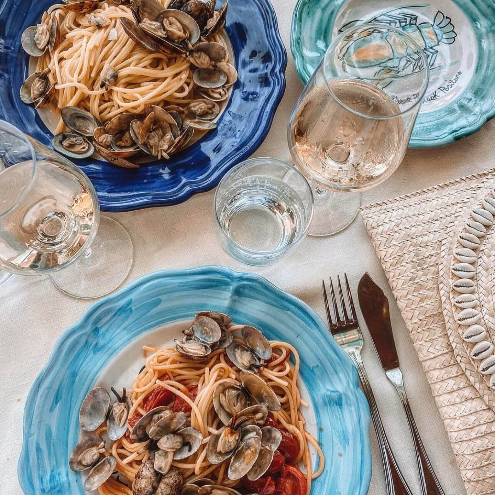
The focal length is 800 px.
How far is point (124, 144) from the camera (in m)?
0.627
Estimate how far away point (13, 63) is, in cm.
63.6
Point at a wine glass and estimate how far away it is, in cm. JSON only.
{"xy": [356, 118], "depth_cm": 56.6}
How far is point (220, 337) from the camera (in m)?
0.602
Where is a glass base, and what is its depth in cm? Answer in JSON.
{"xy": [98, 264], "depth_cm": 65.0}
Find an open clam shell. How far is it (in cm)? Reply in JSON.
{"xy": [94, 409], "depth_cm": 59.3}
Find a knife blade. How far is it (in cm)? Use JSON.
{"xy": [378, 320], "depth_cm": 63.6}
